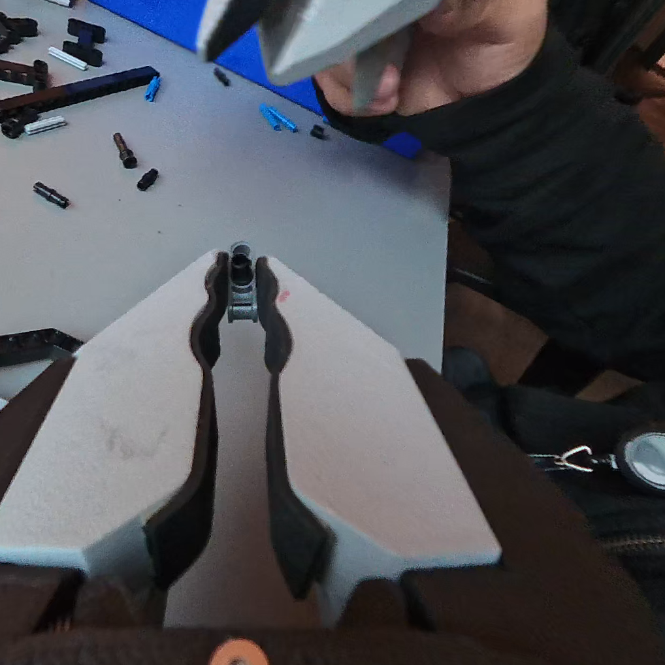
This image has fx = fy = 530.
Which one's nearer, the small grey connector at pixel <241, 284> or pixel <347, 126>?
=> the small grey connector at pixel <241, 284>
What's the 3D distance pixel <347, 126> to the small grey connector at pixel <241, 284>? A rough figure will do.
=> 0.19m
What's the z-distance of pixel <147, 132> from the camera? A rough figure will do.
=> 0.28m
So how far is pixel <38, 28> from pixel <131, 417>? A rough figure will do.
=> 0.33m
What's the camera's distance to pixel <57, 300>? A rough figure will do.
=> 0.19m
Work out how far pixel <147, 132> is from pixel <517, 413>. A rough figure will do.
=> 0.26m
